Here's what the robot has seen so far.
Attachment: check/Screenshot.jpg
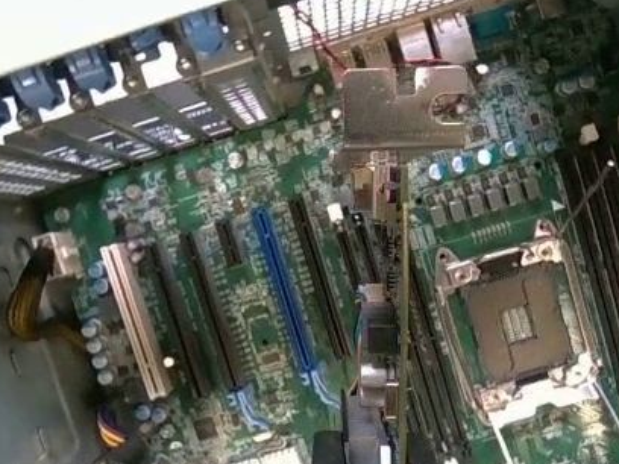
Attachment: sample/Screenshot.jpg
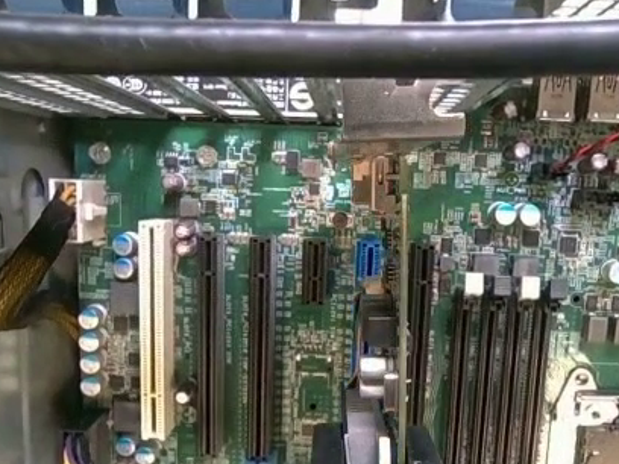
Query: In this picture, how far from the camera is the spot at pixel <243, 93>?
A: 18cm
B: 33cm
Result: A
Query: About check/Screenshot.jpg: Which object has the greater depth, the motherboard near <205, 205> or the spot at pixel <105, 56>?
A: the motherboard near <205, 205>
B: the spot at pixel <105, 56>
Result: A
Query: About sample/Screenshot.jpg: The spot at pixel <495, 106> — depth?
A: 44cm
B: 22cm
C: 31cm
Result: B
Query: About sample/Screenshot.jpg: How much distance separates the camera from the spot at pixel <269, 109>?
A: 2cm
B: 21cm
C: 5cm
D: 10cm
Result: B
